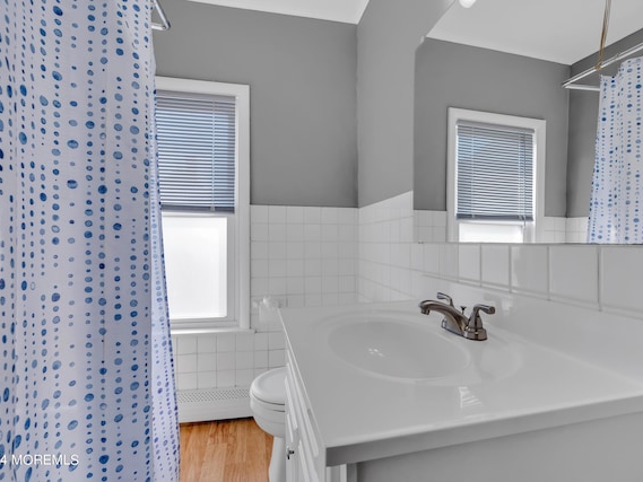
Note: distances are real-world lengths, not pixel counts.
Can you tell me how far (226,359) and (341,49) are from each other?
2238 millimetres

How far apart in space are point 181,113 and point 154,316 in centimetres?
155

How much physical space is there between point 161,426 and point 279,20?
2.35m

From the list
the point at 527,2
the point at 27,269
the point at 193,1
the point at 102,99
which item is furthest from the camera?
the point at 193,1

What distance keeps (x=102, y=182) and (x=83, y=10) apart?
36 cm

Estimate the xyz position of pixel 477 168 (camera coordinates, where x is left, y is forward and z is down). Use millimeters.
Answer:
(-521, 1062, -241)

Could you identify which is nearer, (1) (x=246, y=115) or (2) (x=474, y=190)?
(2) (x=474, y=190)

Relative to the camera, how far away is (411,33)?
1.42m

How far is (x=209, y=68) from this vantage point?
208cm

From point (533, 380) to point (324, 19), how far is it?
2423mm

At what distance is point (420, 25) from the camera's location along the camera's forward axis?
135cm

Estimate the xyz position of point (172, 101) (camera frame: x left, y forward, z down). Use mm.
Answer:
(949, 2066, -893)

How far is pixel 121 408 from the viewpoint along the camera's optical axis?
0.70 metres

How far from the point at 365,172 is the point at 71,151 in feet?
5.49

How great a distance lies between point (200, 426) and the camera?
1998mm

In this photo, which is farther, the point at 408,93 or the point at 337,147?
the point at 337,147

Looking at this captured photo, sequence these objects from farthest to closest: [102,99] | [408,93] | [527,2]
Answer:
1. [408,93]
2. [527,2]
3. [102,99]

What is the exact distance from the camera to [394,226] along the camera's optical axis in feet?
5.34

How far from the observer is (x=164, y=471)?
0.96 meters

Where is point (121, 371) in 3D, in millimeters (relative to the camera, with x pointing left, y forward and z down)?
(430, 701, 282)

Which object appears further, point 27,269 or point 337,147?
point 337,147

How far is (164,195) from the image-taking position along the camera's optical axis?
206cm

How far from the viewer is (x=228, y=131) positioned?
214cm
